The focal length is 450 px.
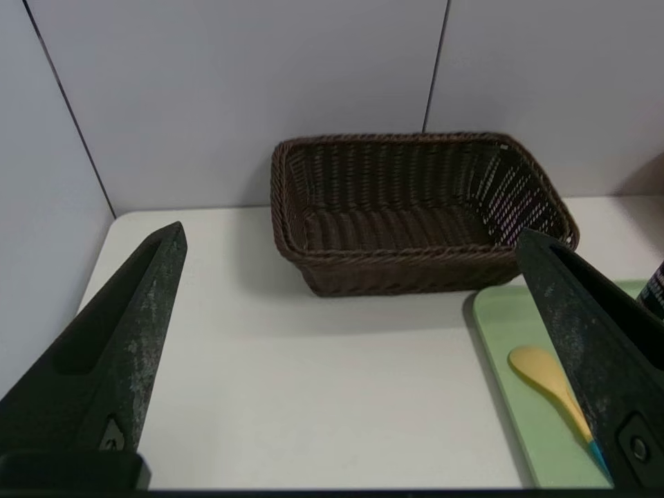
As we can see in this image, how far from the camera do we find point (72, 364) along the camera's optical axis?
0.075m

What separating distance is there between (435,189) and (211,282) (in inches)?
11.92

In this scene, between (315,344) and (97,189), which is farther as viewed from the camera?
(97,189)

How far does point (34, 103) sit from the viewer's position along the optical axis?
0.413m

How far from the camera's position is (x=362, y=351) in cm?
45.2

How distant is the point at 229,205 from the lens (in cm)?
60.3

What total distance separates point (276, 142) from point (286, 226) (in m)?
0.153

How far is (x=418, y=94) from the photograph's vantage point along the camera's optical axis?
0.509 metres

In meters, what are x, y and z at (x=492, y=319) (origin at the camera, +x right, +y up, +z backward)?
(0.171, -0.076, -0.480)

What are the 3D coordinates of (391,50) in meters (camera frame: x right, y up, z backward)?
(0.062, 0.208, -0.471)

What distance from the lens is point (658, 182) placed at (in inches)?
24.79

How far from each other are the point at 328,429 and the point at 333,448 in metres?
0.017

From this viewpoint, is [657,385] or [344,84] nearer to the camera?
[657,385]

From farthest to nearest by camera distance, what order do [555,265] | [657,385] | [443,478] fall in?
[443,478] → [555,265] → [657,385]

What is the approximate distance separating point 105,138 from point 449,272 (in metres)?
0.419

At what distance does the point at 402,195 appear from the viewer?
58.0 cm

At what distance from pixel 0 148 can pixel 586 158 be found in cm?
65.4

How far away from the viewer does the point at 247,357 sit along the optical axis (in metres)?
0.443

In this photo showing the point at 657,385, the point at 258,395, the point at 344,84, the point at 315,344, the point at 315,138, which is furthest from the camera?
the point at 315,138

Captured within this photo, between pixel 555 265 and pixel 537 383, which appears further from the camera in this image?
pixel 537 383

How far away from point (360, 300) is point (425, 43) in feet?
0.923

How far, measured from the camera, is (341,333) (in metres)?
0.466

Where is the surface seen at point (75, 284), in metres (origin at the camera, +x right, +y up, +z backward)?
(-0.290, -0.040, -0.489)
